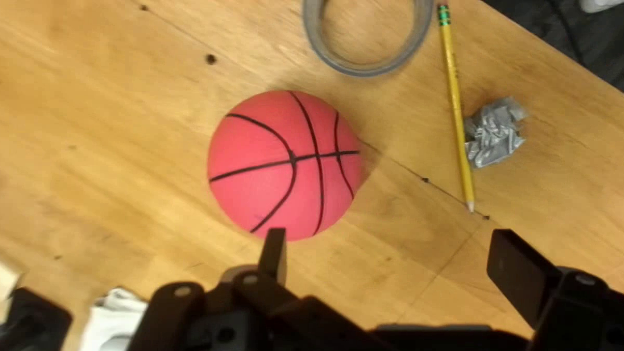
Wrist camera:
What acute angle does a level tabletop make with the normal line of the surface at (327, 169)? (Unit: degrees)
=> 46
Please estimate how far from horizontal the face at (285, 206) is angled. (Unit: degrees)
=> 17
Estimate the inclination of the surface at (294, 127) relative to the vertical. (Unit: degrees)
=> 44
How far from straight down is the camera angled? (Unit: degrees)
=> 21
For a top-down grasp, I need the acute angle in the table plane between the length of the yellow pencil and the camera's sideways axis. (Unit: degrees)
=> 75
